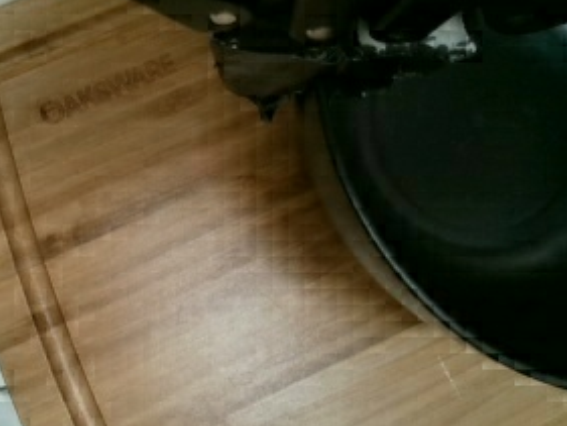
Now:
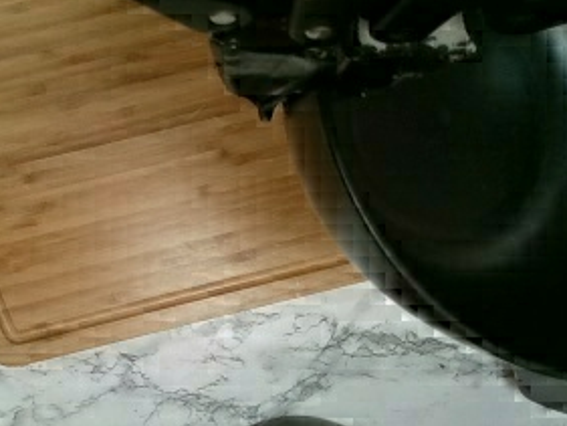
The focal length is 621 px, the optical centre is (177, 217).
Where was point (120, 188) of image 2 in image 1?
[440, 420]
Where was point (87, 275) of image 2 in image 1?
out of view
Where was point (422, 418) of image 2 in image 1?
out of view
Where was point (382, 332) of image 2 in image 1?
out of view
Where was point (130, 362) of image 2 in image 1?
out of view
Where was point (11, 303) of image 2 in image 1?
out of view
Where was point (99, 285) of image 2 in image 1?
out of view
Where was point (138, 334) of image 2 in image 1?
out of view
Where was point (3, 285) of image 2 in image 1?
out of view
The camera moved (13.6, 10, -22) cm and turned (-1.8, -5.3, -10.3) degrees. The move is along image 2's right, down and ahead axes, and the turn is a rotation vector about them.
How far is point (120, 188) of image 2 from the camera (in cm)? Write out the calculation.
Same point in image 1: (440, 420)
Lens distortion: small
Without the rotation = (440, 420) rotated by (1.8, 5.3, 10.3) degrees = (466, 457)
Shift in x = 466 - 120 = 346 px
Pixels from centre = 466 - 177 = 289 px
Depth = (focal length * move right - pixels from centre * move ahead) / shift = (621 * 13.6 - 289 * (-22)) / 346 = (8445.6 - (-6358)) / 346 = 14803.6 / 346 = 42.8 cm
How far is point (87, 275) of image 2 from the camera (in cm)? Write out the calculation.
Same point in image 1: out of view, so can't triangulate
Estimated depth ≈ 42.6 cm
